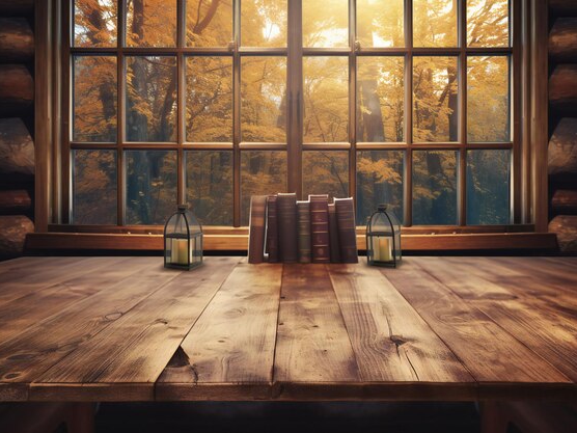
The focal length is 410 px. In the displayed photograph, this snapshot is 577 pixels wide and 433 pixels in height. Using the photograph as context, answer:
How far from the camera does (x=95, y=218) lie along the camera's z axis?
2319 mm

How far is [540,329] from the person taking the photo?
2.90 ft

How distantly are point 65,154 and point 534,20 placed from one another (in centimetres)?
258

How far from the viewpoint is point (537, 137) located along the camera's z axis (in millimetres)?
2153

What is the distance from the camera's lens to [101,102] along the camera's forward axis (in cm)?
231

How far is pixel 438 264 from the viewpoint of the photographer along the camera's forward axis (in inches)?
68.3

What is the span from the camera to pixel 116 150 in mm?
2284

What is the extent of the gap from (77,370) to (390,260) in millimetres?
1269

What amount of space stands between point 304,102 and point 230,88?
0.42m

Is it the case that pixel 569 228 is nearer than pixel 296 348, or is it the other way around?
pixel 296 348

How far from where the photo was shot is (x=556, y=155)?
2.14 m

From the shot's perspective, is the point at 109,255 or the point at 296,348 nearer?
the point at 296,348

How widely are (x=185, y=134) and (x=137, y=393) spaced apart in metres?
1.84

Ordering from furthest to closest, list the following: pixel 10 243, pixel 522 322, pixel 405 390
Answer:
pixel 10 243, pixel 522 322, pixel 405 390

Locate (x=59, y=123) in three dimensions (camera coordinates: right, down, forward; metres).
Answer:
(-1.23, -0.50, 2.22)

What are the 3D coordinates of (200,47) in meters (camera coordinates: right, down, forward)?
(-0.47, -0.91, 2.24)

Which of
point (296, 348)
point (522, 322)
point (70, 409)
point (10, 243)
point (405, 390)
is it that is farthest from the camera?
point (10, 243)

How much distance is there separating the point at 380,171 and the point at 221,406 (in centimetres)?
145

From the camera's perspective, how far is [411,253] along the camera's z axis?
7.08 ft

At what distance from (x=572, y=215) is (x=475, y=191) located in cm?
49

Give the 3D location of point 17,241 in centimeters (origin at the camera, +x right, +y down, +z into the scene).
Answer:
(-139, 13, 212)

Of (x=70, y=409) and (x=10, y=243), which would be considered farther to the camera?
(x=10, y=243)

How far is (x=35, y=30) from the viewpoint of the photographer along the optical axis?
215 centimetres
